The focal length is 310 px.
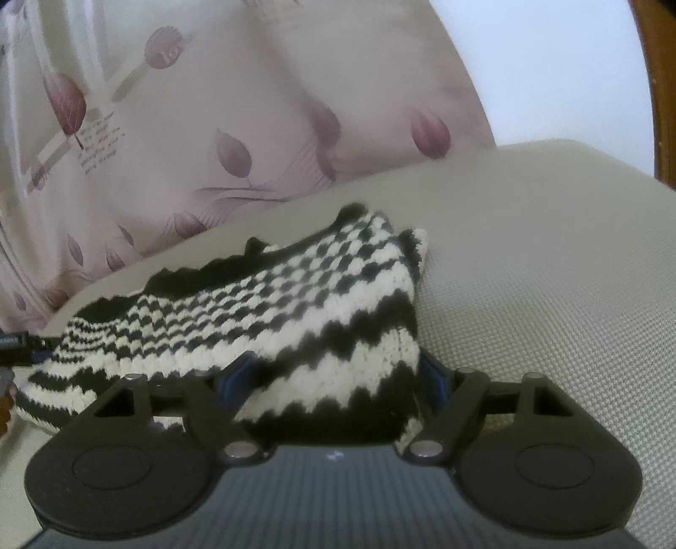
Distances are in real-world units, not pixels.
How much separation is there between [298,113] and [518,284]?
375 millimetres

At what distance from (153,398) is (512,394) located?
97 millimetres

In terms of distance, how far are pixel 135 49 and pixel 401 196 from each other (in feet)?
1.585

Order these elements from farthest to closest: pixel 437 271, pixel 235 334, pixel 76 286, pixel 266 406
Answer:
pixel 76 286 → pixel 437 271 → pixel 235 334 → pixel 266 406

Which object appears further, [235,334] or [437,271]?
[437,271]

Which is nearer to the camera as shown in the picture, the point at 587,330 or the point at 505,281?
the point at 587,330

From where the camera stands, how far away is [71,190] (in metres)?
0.484

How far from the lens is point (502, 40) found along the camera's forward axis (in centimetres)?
31.2

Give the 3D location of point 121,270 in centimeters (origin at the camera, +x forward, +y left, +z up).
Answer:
(57.4, 45.6, 2.5)

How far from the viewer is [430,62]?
34.3 cm

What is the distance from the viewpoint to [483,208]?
263 mm

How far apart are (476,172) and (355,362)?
31.3cm

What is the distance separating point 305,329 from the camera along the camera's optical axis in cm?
15.6

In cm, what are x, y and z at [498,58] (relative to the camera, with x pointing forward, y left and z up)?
(33.0, -24.1, 32.8)

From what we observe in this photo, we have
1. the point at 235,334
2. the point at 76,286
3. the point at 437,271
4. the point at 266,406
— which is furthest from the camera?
the point at 76,286

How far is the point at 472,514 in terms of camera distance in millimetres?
39

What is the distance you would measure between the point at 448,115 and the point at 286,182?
0.874 ft

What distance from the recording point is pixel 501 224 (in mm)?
231

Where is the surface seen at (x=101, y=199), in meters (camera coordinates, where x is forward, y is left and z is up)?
(0.471, 0.443, 0.159)

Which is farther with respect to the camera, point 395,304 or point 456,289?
point 456,289

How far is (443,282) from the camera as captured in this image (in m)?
0.199

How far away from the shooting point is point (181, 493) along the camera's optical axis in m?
0.043

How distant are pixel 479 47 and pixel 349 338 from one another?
0.456 meters
